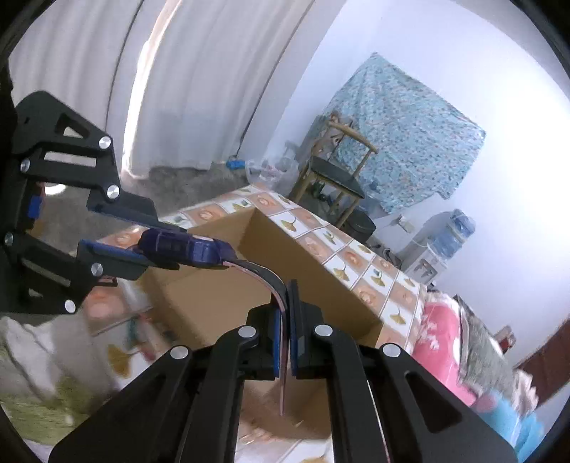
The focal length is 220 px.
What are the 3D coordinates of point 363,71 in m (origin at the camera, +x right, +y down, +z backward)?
(0.732, -1.460, -1.445)

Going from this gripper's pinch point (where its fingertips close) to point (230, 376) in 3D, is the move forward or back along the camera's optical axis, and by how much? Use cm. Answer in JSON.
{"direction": "back", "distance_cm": 7.5}

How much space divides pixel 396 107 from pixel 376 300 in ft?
5.540

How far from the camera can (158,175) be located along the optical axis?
1266mm

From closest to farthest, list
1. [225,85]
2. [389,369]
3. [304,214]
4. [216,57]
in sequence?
[389,369]
[304,214]
[216,57]
[225,85]

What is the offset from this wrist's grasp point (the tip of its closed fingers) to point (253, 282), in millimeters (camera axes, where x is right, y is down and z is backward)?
(-55, 53, -284)

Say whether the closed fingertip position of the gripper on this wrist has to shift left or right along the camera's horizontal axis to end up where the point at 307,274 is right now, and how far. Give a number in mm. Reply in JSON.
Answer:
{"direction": "right", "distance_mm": 47}

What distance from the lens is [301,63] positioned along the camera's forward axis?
123.2cm

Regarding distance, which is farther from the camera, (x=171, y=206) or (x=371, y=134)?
(x=371, y=134)

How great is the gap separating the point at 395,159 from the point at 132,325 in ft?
6.334

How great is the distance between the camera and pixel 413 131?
1.411m

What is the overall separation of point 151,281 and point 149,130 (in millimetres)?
1231

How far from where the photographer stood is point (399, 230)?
172.8 centimetres

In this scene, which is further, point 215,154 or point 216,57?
point 215,154

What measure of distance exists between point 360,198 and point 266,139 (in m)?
0.866

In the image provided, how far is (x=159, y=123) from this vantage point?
1.069 metres

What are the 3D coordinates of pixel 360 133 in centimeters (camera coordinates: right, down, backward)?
(68.8, -88.8, -167.7)

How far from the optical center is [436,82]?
1.116m

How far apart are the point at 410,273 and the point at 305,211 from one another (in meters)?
1.334

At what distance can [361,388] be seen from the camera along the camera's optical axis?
0.157 ft

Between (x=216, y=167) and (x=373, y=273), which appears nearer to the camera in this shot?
(x=373, y=273)

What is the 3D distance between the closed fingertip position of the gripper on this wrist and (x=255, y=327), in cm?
5.1

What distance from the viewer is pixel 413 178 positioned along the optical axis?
153.4 centimetres

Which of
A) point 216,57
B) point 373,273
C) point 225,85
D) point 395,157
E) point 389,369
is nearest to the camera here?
point 389,369

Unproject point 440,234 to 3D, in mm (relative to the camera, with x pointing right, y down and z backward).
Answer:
(1209, -12, -1358)

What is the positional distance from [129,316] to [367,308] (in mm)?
384

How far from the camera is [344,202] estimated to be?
1.740m
